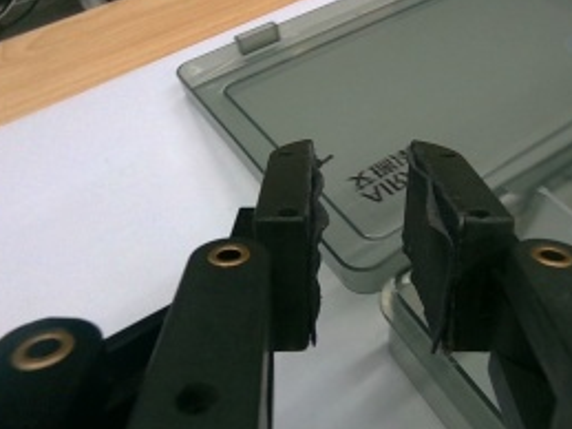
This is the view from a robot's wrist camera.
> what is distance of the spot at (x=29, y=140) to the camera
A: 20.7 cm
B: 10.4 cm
A
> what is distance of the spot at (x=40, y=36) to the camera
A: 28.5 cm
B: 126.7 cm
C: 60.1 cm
A
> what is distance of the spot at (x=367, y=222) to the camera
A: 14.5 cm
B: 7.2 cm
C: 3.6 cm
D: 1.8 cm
A
